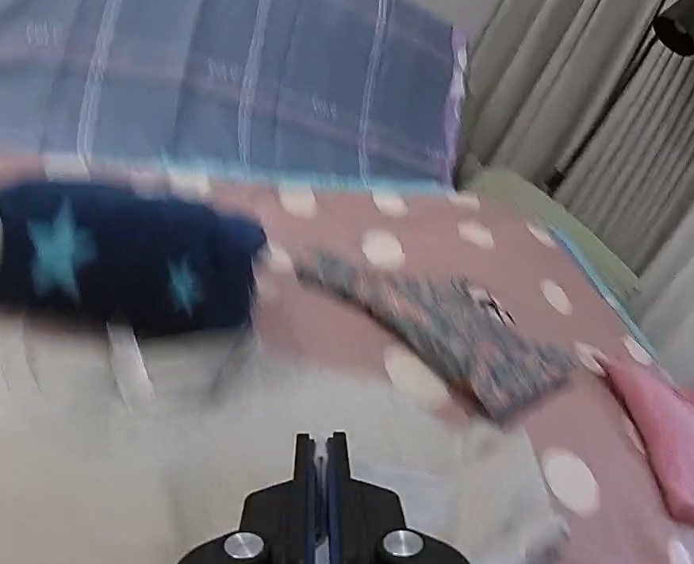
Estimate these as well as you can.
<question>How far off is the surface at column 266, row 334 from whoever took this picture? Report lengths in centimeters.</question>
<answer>40.4 centimeters</answer>
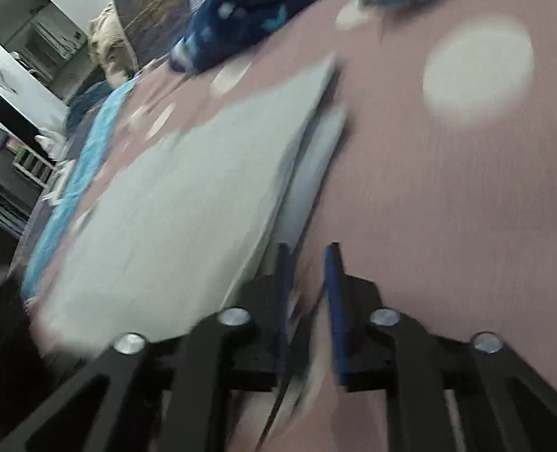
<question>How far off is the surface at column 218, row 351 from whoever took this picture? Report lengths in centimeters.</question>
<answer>7.3 centimeters</answer>
